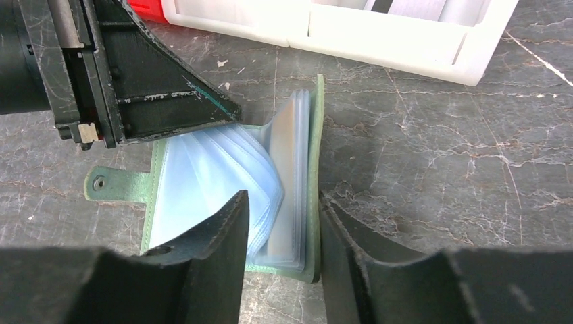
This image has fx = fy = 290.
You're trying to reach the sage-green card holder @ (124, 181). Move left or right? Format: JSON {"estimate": "left"}
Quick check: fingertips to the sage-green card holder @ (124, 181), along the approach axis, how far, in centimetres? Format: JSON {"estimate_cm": 4.6}
